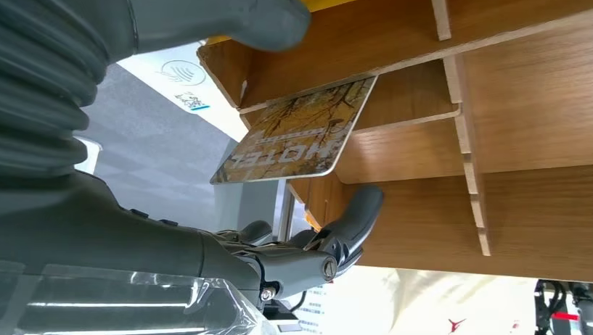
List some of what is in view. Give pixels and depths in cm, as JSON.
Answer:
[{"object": "room key card", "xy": [295, 135], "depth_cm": 11.5}]

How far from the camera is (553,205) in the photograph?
0.17 meters

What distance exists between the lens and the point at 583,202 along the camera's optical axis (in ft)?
0.54

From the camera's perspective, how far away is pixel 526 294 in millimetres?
714

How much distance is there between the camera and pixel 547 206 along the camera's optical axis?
172 millimetres

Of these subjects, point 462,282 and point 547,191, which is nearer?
point 547,191

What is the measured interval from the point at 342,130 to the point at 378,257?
13.7cm

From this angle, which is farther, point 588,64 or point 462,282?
point 462,282

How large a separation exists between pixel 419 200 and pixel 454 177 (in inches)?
1.03

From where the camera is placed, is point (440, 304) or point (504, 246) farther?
point (440, 304)

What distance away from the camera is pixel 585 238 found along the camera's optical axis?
0.521 ft

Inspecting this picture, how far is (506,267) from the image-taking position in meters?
0.17

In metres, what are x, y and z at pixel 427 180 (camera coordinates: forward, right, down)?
(0.214, 0.089, 0.009)

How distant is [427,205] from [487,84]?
8.5 centimetres

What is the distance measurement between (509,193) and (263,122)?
15.2cm

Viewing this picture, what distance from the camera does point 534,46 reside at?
0.441 feet

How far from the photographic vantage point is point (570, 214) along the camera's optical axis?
0.17 m

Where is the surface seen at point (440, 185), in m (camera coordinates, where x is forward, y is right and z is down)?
(0.207, 0.096, 0.012)
